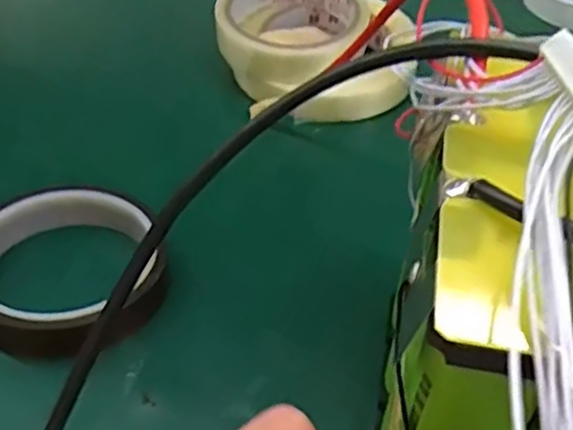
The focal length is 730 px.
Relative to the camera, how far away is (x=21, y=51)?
0.564m

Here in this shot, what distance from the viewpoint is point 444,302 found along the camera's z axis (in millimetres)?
163

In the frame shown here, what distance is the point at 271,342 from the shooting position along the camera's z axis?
1.069 ft

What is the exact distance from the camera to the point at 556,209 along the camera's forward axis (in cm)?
16.3

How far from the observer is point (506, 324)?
16.2cm

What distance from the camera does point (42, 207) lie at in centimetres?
36.3

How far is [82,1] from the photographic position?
1.931 feet

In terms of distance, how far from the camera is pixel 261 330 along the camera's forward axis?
32.9 centimetres

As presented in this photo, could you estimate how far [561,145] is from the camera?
0.170 m
